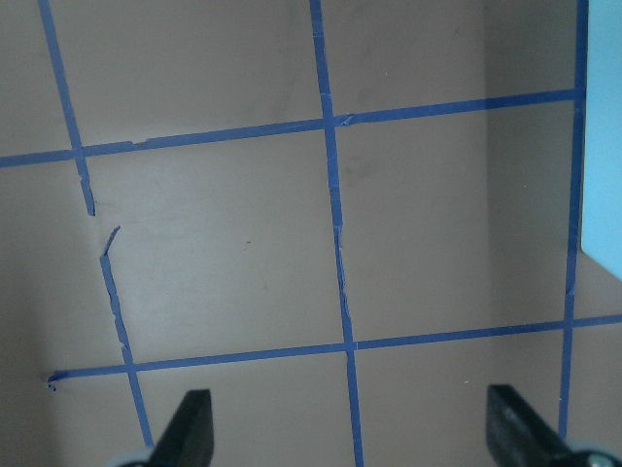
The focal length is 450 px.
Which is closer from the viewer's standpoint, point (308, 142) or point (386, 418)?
point (308, 142)

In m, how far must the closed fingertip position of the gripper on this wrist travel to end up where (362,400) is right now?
0.387

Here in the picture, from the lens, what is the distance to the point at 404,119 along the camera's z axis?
433 millimetres

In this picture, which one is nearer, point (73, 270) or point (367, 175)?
point (367, 175)

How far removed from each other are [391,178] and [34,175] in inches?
13.99

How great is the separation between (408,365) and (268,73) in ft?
1.126

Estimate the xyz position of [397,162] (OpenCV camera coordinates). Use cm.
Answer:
(8.3, -6.9, 44.5)

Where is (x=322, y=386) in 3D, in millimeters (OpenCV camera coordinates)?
(10, 175, 516)

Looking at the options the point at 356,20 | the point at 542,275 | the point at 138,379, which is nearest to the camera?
the point at 356,20

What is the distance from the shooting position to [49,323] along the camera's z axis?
49.5 centimetres

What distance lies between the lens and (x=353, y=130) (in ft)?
1.432

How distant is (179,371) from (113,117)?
0.922 ft

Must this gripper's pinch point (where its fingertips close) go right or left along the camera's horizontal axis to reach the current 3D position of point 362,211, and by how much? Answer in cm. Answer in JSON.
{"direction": "right", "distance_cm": 3.9}

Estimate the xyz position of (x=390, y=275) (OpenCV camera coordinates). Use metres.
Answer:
(0.082, 0.045, 0.478)

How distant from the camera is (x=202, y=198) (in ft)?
1.496

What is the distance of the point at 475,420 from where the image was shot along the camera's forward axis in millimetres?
528

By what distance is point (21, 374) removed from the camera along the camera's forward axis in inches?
20.20

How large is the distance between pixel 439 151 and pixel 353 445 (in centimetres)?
35.4

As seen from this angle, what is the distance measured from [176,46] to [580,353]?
53.1 centimetres

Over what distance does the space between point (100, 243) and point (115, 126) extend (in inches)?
4.80

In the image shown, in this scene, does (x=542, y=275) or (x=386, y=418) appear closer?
(x=542, y=275)

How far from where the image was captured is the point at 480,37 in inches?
16.24

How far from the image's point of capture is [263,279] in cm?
48.0

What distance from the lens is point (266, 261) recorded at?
0.474 meters

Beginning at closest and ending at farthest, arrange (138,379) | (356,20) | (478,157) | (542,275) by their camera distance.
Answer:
(356,20)
(478,157)
(542,275)
(138,379)

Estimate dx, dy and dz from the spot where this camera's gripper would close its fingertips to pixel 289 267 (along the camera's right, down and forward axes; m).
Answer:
(-0.037, -0.022, 0.316)

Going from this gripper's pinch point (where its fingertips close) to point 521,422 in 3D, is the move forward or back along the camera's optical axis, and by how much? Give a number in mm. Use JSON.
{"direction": "back", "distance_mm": 39}
